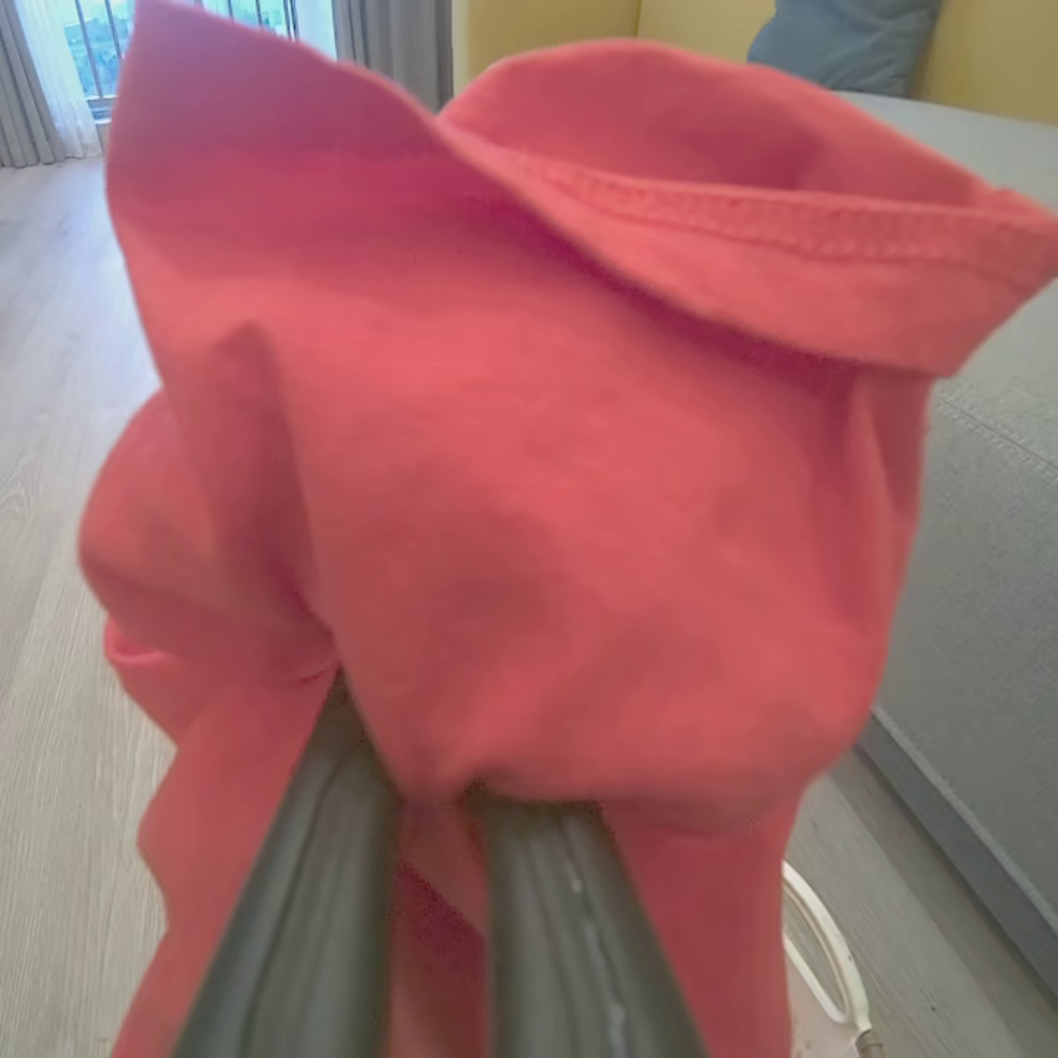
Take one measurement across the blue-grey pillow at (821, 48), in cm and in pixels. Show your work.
True span ≈ 38.5 cm
Endpoints: (751, 48), (925, 48)
Apparent span = 925 - 751 = 174 px
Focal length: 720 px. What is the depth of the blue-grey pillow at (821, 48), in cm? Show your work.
Depth = focal length × true span / apparent span = 720 × 38.5 / 174 = 159.3 cm
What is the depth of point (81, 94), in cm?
305.8
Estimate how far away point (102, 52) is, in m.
3.067
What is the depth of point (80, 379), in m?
1.331
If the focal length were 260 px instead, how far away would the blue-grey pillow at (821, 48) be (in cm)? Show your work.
Depth = focal length × true span / apparent span = 260 × 38.5 / 174 = 57.5 cm
